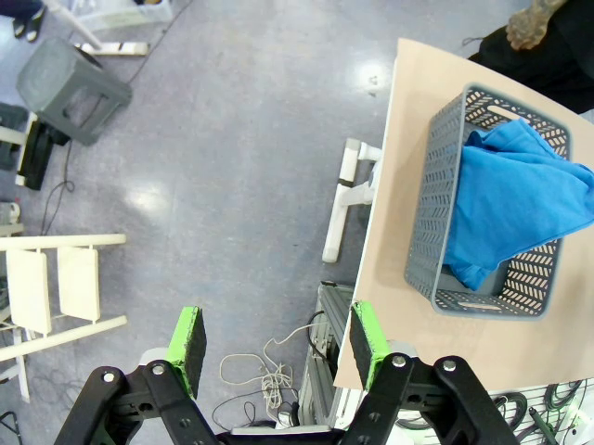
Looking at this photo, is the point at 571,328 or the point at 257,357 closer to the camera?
the point at 571,328

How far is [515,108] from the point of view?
1.280ft

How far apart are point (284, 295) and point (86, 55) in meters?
1.350

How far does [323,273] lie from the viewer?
4.486 feet

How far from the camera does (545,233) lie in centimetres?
26.4

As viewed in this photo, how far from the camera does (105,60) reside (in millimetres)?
1280

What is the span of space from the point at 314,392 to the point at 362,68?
4.277 ft

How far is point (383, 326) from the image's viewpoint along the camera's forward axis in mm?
502

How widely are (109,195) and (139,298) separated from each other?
472 mm

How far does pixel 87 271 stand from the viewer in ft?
3.732

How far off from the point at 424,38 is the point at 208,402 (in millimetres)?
1985

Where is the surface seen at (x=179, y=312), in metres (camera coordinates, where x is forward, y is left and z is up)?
(1.341, 0.500, -0.377)

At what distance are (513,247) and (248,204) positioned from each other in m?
1.118

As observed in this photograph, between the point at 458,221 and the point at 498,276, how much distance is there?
0.211 meters

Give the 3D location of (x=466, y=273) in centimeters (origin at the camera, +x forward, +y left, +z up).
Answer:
(45.5, -25.2, -7.2)

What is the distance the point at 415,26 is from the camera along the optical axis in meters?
1.345

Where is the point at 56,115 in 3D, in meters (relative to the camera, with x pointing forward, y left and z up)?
(0.970, 0.892, 0.404)

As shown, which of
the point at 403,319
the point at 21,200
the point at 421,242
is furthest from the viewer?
the point at 21,200

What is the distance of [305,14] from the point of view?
4.307 ft

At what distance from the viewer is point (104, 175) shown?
4.289 feet

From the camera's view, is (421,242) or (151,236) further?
(151,236)

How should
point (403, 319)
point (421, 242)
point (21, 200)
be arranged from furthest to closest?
point (21, 200) → point (403, 319) → point (421, 242)
